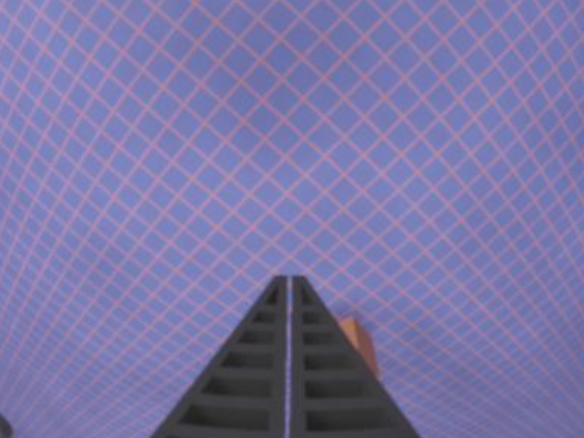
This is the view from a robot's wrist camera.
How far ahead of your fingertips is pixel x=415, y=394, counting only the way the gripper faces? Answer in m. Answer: Still 0.072m.
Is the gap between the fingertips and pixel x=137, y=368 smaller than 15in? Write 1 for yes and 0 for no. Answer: 1
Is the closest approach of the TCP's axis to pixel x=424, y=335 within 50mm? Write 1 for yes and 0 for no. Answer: 0
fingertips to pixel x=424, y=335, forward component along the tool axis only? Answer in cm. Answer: Estimated 7.2cm.
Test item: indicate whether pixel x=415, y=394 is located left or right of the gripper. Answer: Looks like right.
